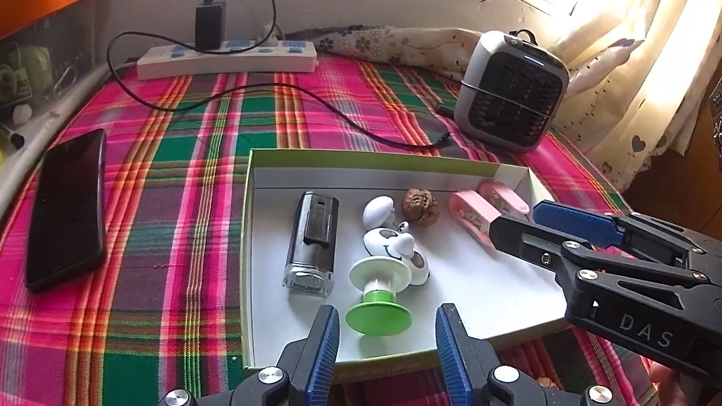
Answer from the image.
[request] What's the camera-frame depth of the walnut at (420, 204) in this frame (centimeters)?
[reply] 22.0 cm
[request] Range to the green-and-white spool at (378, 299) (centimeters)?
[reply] 15.6 cm
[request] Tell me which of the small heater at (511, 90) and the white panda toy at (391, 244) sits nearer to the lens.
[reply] the white panda toy
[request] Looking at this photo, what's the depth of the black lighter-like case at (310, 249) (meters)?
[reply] 0.172 m
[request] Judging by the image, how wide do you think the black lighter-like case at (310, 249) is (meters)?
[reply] 0.025 m
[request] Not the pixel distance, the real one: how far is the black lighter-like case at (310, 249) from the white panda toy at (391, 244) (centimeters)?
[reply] 4.7 cm
